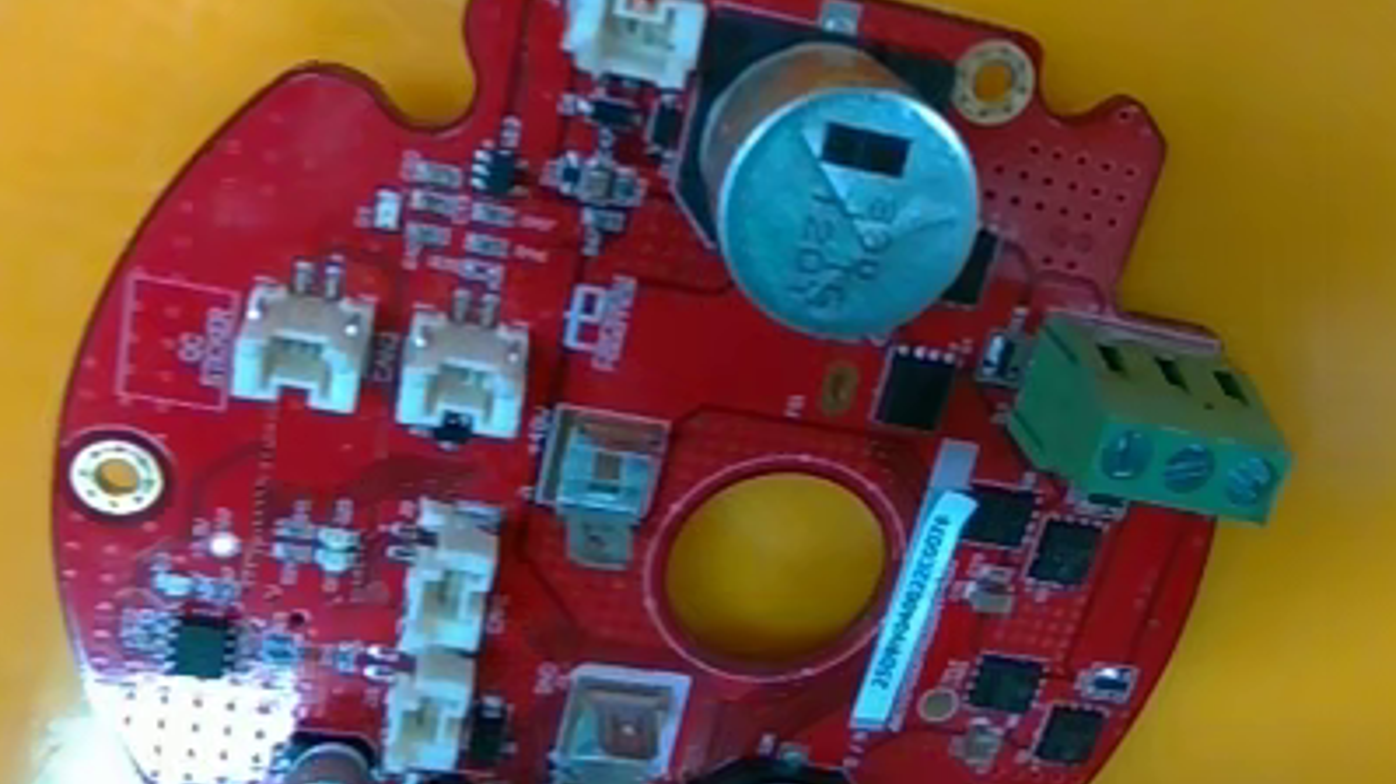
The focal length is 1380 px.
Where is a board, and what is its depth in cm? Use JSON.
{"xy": [547, 302], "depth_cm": 10.0}
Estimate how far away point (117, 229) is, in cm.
10.9
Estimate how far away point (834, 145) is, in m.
0.081
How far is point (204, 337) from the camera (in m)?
0.097
